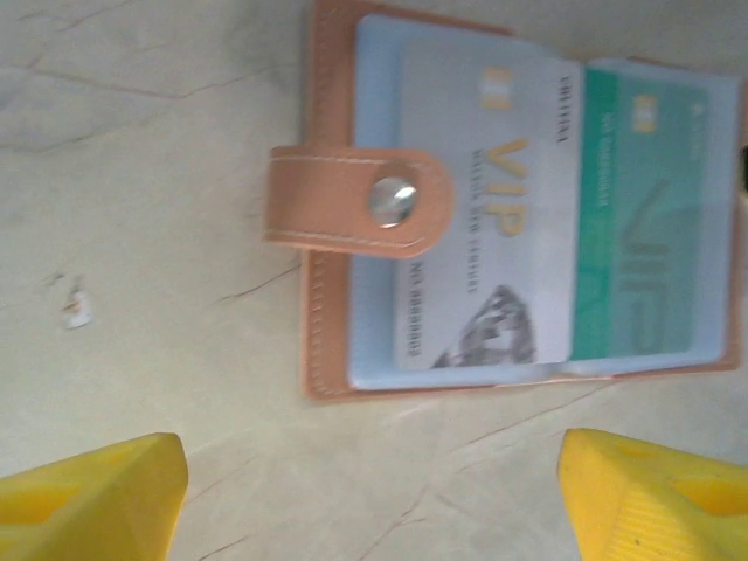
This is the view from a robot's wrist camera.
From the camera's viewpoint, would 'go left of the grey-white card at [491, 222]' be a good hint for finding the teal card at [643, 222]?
No
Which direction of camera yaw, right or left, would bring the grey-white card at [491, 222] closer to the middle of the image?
Right
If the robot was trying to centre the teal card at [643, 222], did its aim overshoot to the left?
Yes
